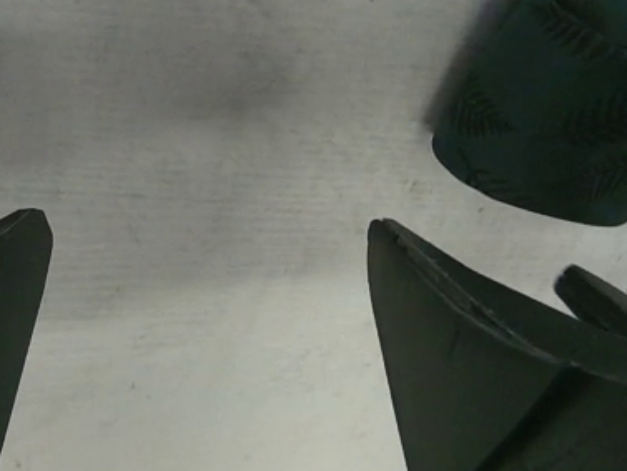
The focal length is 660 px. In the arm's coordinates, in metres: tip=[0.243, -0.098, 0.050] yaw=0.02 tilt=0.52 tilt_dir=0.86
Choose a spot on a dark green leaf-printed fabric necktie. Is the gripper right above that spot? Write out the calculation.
Dark green leaf-printed fabric necktie: pixel (602, 80)
Where the gripper would land: (161, 152)
Error right in the picture ~ 0.106 m
Error up in the picture ~ 0.024 m
Picture right, in the arm's axes = (cos(yaw), sin(yaw)) = (cos(0.02), sin(0.02)) = (1.000, 0.020)
Picture up, in the arm's axes = (-sin(yaw), cos(yaw)) = (-0.020, 1.000)
Move = error right * picture right + error up * picture up = 0.106 * (1.000, 0.020) + 0.024 * (-0.020, 1.000) = (0.106, 0.026) m
New position = tip + move = (0.243, -0.098) + (0.106, 0.026) = (0.349, -0.072) m
Length of the move = sqrt(0.106**2 + 0.026**2) = 0.109 m
Lined up (within 0.02 m)? 0.109 >= 0.02, so no
